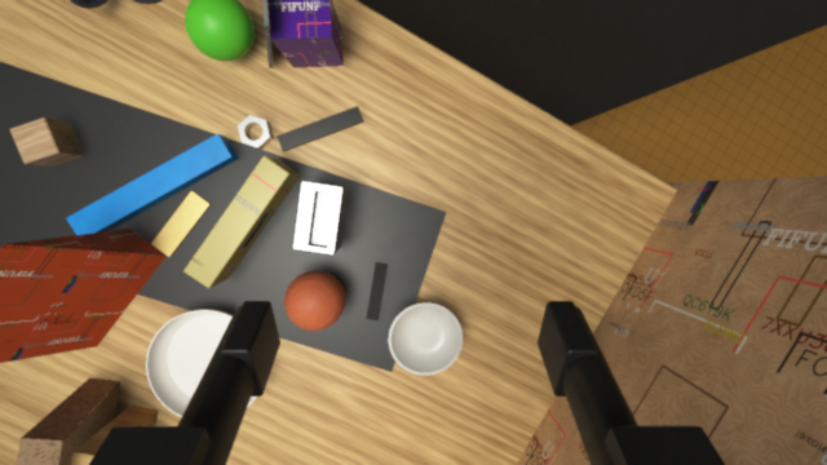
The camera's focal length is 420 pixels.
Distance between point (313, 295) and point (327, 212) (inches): 3.5
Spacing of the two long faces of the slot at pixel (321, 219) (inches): 0.8
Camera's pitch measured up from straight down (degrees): 6
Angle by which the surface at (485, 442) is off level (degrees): 0
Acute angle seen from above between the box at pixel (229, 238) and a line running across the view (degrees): 54
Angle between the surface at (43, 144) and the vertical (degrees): 90
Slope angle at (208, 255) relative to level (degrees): 0
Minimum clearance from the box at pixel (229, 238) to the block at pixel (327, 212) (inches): 0.7
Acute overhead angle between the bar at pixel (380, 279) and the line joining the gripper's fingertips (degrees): 80
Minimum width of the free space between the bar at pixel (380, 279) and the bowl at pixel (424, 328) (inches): 0.9
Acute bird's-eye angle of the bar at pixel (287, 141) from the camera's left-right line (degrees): 20
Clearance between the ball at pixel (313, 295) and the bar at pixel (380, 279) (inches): 1.3
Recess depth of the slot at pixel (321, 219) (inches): 0.9
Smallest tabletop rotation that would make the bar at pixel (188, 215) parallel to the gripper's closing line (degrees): 52
